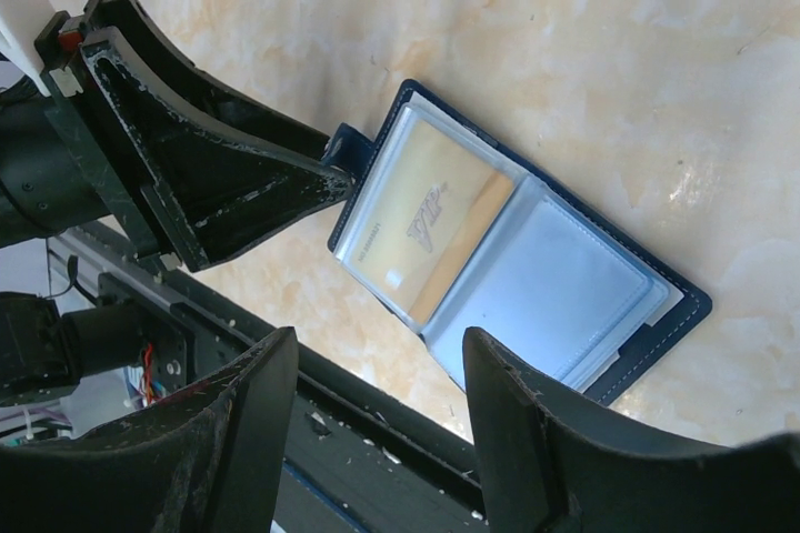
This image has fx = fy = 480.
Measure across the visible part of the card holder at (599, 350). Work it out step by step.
Actual size ~ 17.7 cm
Opposite edges: (328, 146), (635, 379)
Size in the image = sqrt((635 - 328)**2 + (379 - 146)**2) = 385 px
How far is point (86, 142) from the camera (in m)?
0.175
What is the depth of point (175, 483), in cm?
6.2
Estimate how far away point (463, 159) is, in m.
0.209
